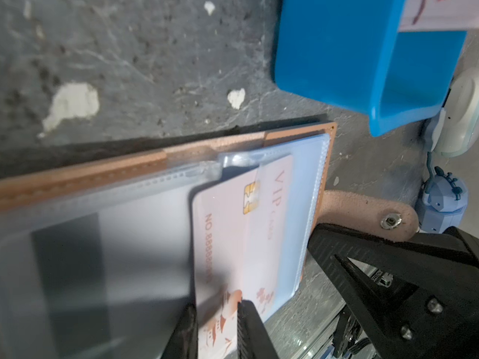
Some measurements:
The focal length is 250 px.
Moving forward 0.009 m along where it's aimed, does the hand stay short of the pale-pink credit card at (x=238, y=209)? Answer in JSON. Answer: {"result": true}
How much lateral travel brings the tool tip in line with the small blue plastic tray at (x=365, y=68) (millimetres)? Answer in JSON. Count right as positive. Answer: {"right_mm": 37}
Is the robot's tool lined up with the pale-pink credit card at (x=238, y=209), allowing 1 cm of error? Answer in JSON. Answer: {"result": false}
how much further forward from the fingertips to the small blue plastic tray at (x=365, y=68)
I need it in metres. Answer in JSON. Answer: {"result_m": 0.006}
